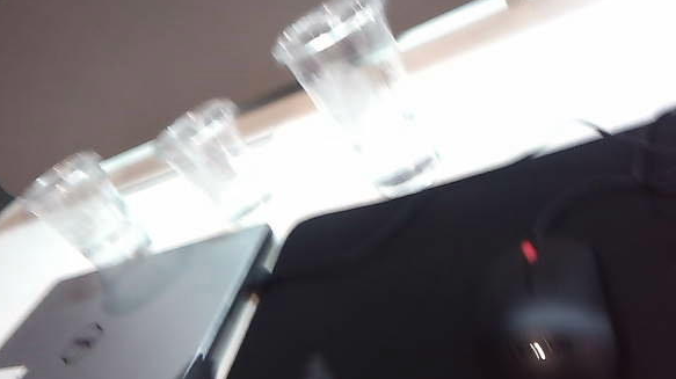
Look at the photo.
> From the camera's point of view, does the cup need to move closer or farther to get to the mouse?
closer
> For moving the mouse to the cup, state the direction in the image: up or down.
up
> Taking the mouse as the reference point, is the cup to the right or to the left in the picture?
left
